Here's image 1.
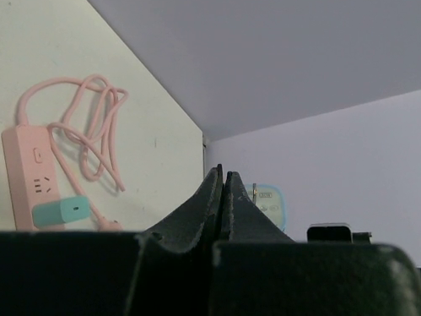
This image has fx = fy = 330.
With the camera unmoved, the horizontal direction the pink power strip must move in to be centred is right.
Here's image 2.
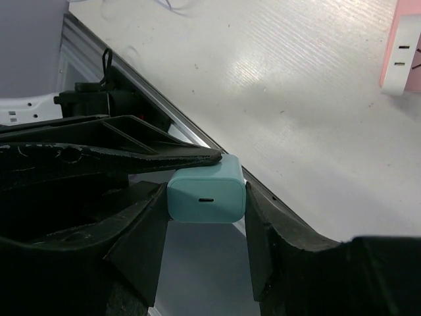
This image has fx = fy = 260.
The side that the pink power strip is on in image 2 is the right.
